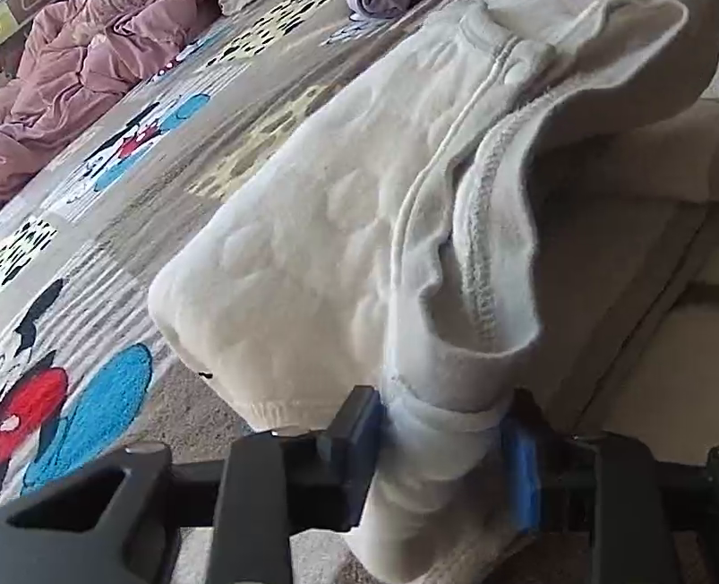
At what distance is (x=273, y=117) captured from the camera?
545 mm

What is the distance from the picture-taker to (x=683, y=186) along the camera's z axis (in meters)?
0.17

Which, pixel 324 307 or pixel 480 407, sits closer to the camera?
pixel 480 407

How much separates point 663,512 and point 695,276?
13.2 cm

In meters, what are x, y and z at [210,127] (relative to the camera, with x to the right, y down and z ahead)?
(-0.147, -0.157, 0.625)

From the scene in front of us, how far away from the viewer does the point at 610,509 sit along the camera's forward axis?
77mm

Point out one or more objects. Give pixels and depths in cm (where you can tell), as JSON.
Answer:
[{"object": "Mickey Mouse blanket", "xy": [22, 354], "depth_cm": 46.1}, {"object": "white garment", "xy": [406, 175]}]

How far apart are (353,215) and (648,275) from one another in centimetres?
8.2

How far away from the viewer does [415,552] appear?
4.97 inches

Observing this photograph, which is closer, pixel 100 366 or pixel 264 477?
pixel 264 477

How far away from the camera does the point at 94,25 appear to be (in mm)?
1434

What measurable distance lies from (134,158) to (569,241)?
2.275 feet

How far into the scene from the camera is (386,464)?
126mm

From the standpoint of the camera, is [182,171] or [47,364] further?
[182,171]

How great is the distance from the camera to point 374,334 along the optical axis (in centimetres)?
15.2

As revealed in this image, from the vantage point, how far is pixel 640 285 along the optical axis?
16.9 cm

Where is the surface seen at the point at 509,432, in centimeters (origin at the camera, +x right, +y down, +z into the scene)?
(2.7, 2.6, 11.8)

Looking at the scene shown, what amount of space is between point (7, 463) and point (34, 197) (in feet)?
2.77
